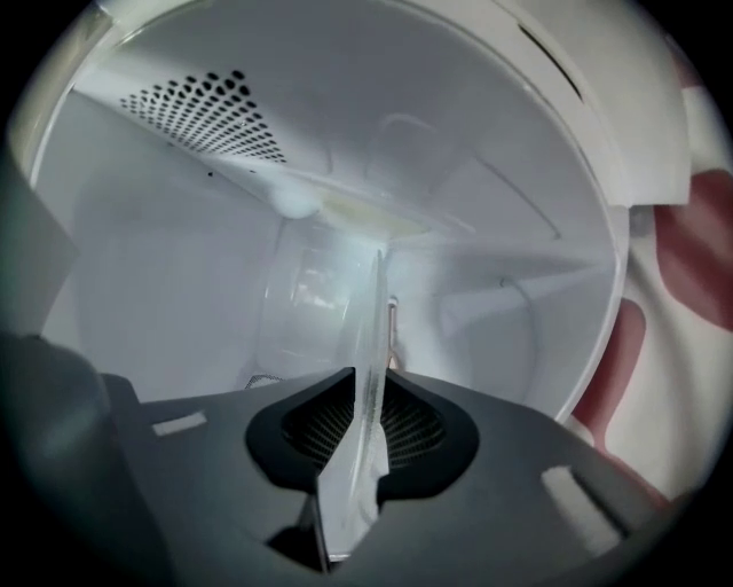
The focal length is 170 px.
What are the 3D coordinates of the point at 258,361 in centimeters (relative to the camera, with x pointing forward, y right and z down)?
(28.1, -21.0, 14.1)

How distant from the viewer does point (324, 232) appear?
0.926 feet

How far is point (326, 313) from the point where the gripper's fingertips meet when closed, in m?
0.201

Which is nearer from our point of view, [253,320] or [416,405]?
[416,405]

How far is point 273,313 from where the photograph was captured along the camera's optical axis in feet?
0.928

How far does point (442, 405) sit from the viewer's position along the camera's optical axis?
0.062 metres

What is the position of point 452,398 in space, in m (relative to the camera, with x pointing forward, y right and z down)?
(0.067, 0.039, 0.051)

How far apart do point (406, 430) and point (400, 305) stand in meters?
0.139

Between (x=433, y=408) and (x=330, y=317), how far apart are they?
25.4 cm

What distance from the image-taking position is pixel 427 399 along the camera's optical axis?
67mm

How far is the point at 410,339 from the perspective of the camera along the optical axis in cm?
16.5

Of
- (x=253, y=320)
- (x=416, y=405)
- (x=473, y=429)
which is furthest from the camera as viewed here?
(x=253, y=320)

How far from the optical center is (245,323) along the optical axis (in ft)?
0.763

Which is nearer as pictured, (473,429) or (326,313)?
(473,429)

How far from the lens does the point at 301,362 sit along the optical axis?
0.964 feet

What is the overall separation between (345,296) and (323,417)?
0.229 meters

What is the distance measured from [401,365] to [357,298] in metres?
0.154

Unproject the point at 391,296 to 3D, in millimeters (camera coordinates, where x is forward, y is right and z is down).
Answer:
(219, 29, 11)

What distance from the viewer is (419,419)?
0.066 metres

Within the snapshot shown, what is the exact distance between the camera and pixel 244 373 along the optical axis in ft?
0.787

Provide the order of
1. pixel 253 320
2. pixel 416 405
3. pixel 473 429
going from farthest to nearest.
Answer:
pixel 253 320
pixel 416 405
pixel 473 429

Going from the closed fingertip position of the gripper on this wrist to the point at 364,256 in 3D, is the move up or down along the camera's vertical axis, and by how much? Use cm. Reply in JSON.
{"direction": "up", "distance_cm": 10.7}

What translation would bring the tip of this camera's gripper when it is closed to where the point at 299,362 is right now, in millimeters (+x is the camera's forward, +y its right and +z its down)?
(187, -121, 87)

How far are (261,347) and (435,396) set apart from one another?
1.048 feet

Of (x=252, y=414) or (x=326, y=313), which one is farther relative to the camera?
(x=326, y=313)

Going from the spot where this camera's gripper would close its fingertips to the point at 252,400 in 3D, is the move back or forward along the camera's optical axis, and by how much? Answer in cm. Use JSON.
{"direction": "back", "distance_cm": 4.8}
